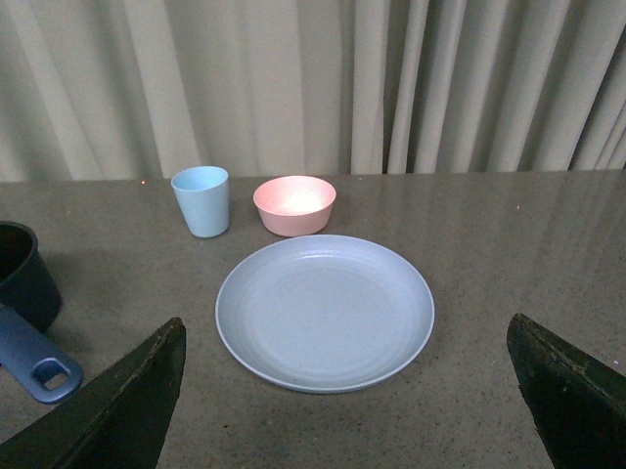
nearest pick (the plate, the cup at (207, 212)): the plate
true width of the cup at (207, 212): 6 cm
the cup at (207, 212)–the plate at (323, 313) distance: 22 cm
